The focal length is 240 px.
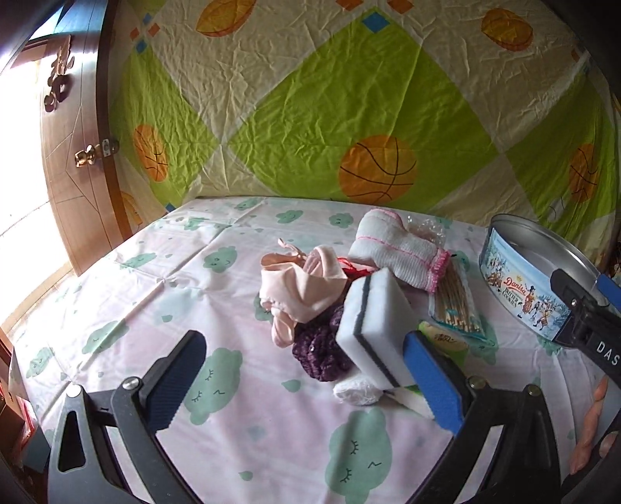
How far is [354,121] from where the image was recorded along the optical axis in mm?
351

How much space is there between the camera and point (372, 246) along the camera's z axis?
8.62 inches

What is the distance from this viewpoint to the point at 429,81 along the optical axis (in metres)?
0.27

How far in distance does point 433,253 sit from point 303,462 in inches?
8.59

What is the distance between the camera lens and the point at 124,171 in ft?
1.85

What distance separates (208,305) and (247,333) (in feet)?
0.20

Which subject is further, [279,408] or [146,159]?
[146,159]

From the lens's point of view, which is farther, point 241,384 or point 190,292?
point 190,292

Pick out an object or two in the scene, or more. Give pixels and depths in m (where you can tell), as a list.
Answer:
- green tissue pack [446,339]: 0.157 m
- pink cuff [400,252]: 0.216 m
- peach cloth [299,289]: 0.177 m
- wooden door [70,153]

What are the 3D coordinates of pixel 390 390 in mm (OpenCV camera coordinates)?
(62, 90, 144)

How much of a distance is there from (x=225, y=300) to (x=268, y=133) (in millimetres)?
332

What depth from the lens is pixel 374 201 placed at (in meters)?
0.46

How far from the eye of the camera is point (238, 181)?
490mm

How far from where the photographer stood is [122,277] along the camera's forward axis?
10.91 inches

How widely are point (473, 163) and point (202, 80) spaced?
1.874ft

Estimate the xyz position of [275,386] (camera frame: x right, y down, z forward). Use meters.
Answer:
(-0.021, 0.092, 0.162)

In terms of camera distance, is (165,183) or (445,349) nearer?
(445,349)

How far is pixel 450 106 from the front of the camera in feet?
0.92
